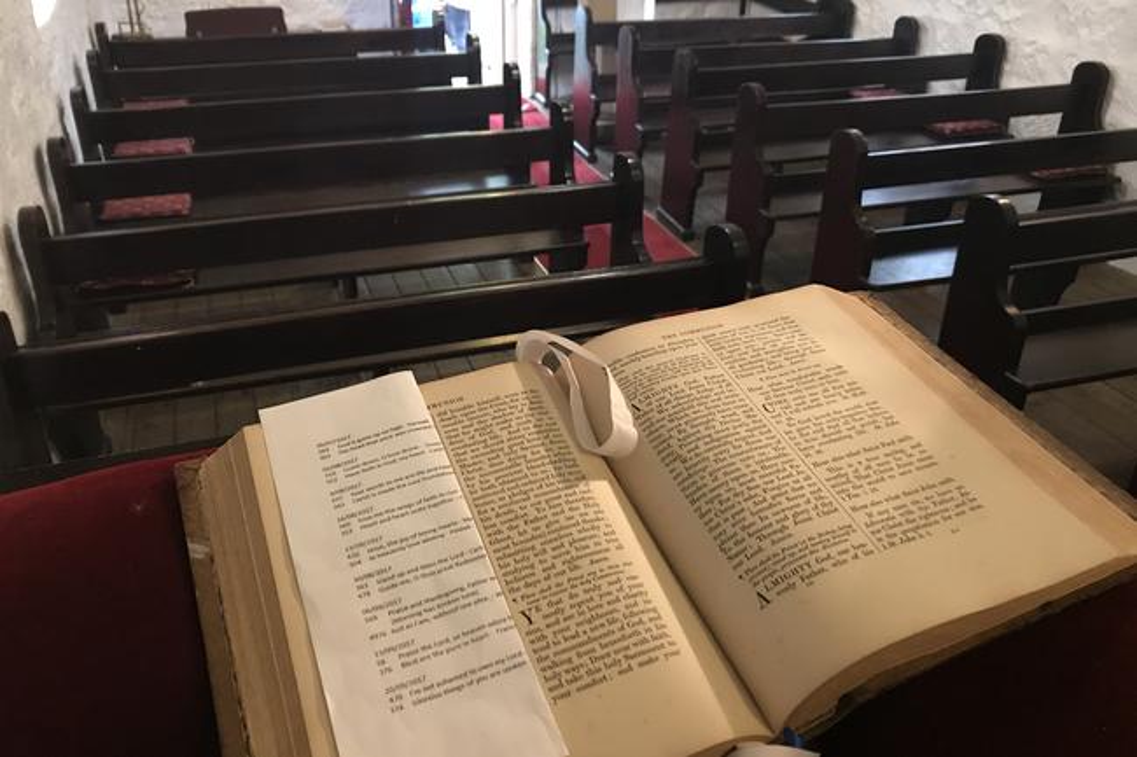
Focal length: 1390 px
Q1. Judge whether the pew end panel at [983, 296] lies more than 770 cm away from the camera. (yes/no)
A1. No

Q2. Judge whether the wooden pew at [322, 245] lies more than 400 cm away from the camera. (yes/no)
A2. Yes

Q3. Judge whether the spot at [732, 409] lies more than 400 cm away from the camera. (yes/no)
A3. No

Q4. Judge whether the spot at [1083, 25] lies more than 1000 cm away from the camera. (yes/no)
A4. No

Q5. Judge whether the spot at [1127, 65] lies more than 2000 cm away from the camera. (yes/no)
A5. No

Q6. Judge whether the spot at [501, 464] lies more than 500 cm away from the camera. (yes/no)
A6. No

